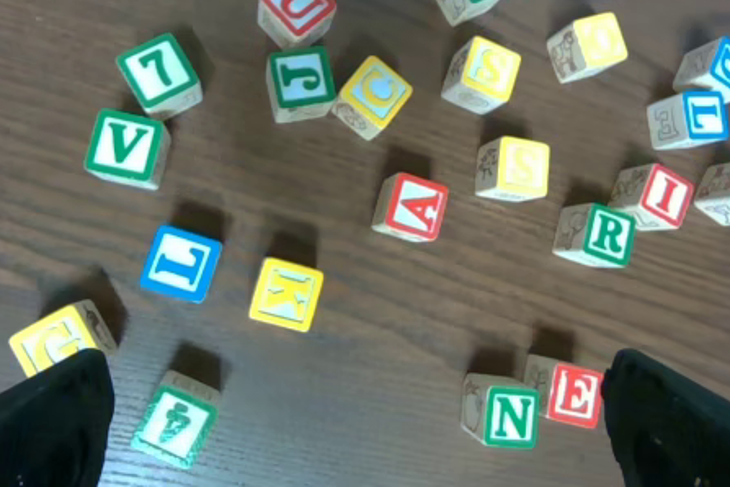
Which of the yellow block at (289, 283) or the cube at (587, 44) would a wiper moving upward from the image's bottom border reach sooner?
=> The yellow block
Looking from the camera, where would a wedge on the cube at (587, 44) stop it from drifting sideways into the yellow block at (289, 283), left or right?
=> Left
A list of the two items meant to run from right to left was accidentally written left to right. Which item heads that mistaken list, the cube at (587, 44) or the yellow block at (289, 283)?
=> The yellow block
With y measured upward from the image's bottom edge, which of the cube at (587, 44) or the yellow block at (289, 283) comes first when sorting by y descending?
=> The cube
